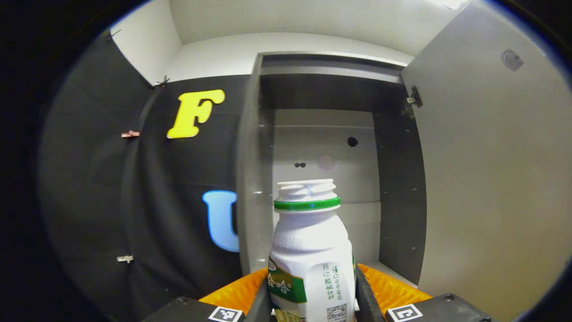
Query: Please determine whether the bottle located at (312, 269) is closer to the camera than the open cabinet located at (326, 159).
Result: Yes.
